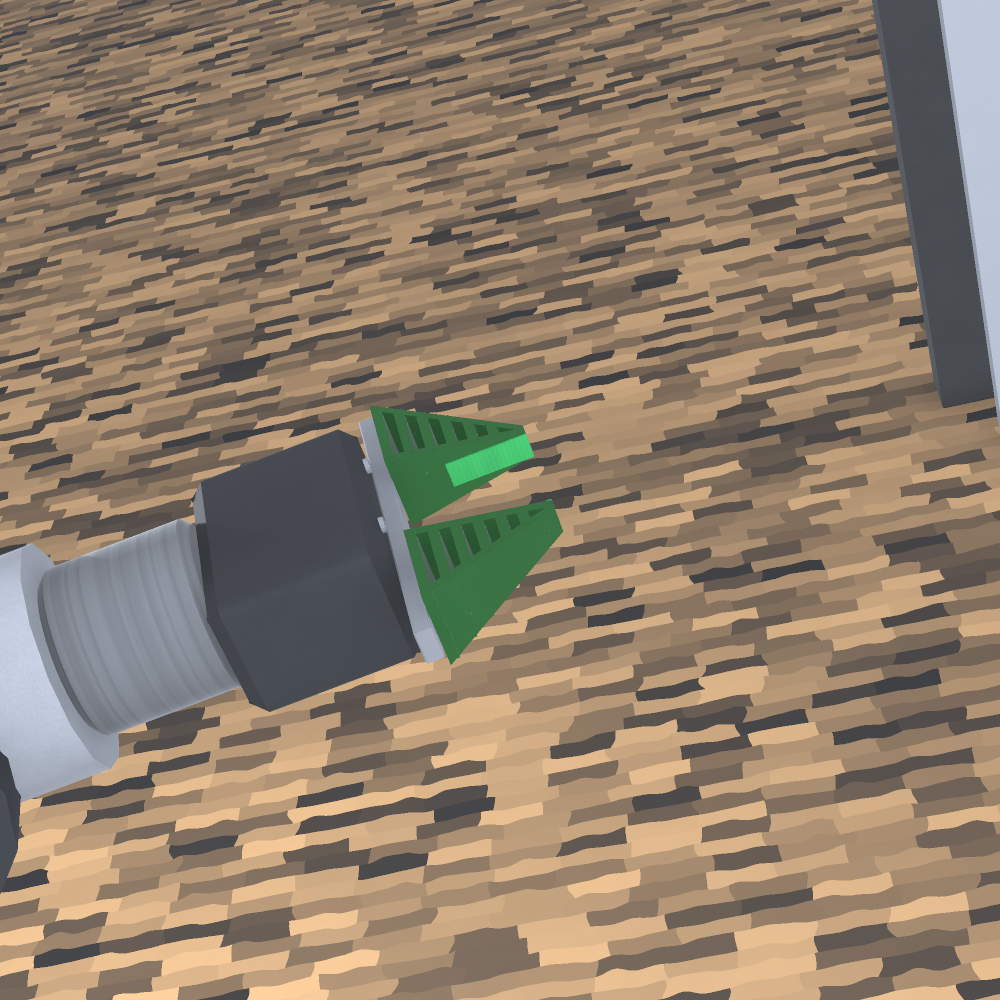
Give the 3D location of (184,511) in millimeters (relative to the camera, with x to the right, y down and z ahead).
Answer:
(-418, 15, 2776)

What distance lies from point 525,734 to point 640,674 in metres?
0.142

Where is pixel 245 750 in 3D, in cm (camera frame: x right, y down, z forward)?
(-28.2, 27.8, 232.8)

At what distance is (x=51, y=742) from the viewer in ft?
2.070

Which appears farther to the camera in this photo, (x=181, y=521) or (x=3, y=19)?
(x=3, y=19)

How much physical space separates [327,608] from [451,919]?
4.784 feet

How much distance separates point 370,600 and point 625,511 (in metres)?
1.904

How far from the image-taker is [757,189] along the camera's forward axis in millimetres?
3112

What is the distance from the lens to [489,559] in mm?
621

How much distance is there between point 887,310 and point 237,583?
2.213 metres

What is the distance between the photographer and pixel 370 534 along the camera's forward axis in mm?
627

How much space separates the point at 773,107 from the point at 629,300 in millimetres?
577

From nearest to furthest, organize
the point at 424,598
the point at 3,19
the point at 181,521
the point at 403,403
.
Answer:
the point at 424,598 < the point at 181,521 < the point at 403,403 < the point at 3,19

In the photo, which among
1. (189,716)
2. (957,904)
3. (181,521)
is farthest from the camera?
(189,716)

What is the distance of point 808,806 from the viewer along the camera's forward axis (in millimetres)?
2035

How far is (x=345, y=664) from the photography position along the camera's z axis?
636mm

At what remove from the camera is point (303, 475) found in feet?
2.167

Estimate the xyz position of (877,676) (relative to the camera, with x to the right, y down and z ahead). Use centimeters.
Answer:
(38.9, 18.2, 216.4)

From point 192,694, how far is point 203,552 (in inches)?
1.73

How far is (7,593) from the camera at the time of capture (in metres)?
0.632

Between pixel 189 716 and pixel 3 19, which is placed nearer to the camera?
pixel 189 716

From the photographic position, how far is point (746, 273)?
114.77 inches
